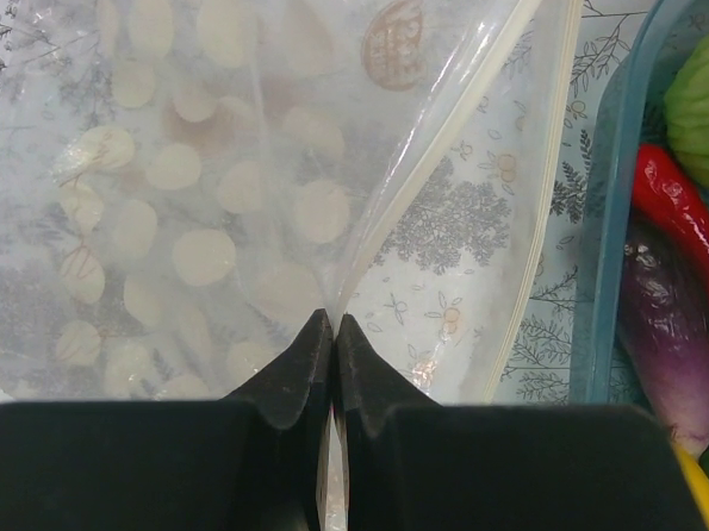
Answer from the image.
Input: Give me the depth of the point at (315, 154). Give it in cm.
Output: about 26.9 cm
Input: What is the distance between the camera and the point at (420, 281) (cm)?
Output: about 28.4 cm
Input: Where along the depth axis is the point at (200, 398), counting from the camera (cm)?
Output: about 29.2 cm
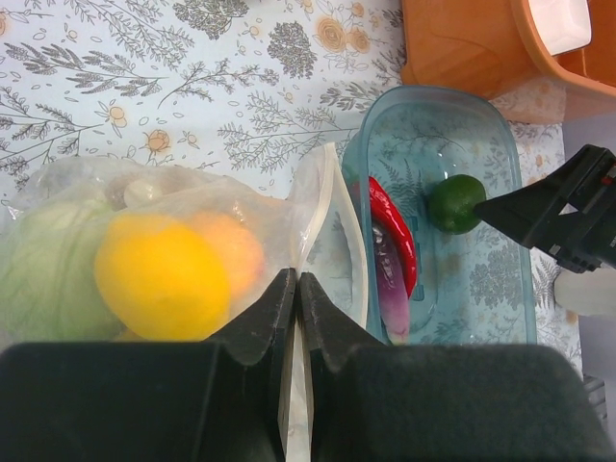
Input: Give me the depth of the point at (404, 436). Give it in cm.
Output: about 3.2 cm
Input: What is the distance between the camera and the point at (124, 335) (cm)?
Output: about 22.8 cm
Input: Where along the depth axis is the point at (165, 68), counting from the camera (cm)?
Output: about 33.4 cm
